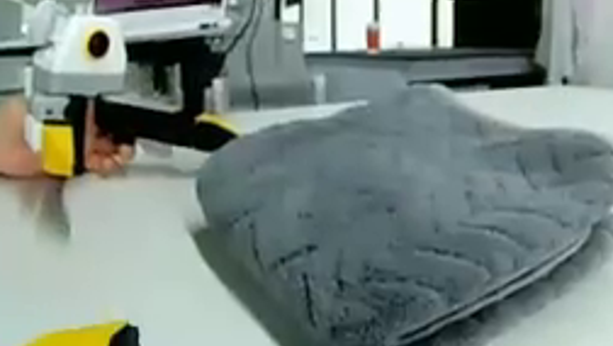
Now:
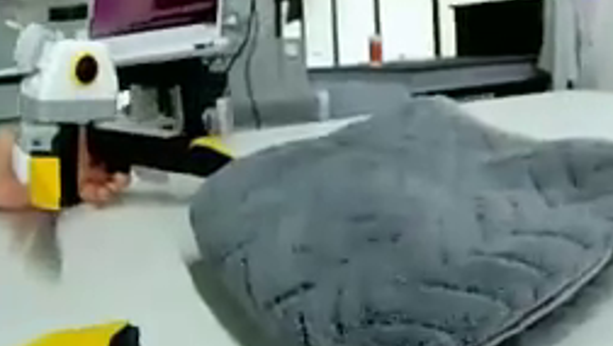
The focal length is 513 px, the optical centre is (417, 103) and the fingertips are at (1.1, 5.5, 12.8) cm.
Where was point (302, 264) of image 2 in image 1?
[307, 229]
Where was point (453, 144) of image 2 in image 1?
[447, 130]
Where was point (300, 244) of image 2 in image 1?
[305, 212]
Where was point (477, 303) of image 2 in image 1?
[463, 267]
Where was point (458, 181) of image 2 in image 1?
[450, 162]
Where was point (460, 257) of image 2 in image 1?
[450, 227]
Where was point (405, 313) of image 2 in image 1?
[399, 272]
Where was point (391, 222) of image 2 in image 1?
[387, 196]
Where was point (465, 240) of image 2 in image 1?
[454, 213]
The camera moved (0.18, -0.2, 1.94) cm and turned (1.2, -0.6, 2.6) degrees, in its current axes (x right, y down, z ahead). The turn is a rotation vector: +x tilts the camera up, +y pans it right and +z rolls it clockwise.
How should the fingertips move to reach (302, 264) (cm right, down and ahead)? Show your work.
In image 1: (307, 229)
Lens distortion: too large to triangulate
Depth ≈ 17.0 cm
Right of the camera ≈ -4.0 cm
Down from the camera ≈ 5.6 cm
From the fingertips = (right, down, depth) − fingertips = (-4.0, 5.6, 17.0) − (1.1, 5.5, 12.8) = (-5.1, 0.1, 4.2) cm
Between the fingers? no
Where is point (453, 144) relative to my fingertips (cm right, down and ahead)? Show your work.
In image 1: (447, 130)
Lens distortion: small
Corrected for the turn = (447, 130) rotated by (-1.2, 0.6, -2.6) degrees = (454, 139)
Shift in y = 139 − 144 = -5 px, too small to triangulate
Depth ≈ 25.8 cm
Right of the camera = (x − centre x) × depth ÷ focal length = (453 − 417) × 25.8 ÷ 513 = 1.8 cm
Down from the camera = (y − centre y) × depth ÷ focal length = (144 − 103) × 25.8 ÷ 513 = 2.1 cm
From the fingertips = (right, down, depth) − fingertips = (1.8, 2.1, 25.8) − (1.1, 5.5, 12.8) = (0.7, -3.4, 13.0) cm
Between the fingers? no
